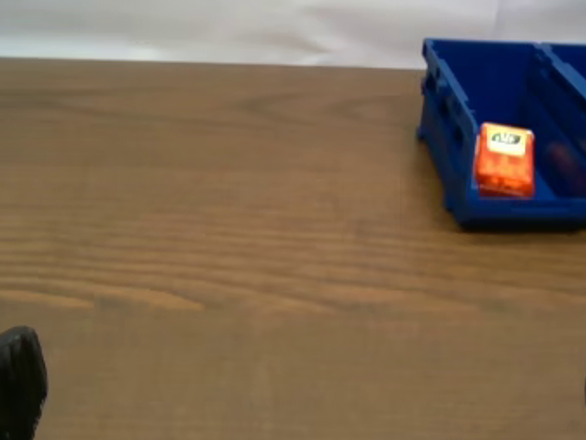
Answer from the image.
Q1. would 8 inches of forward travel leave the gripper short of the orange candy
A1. Yes

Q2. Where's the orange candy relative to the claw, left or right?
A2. Right

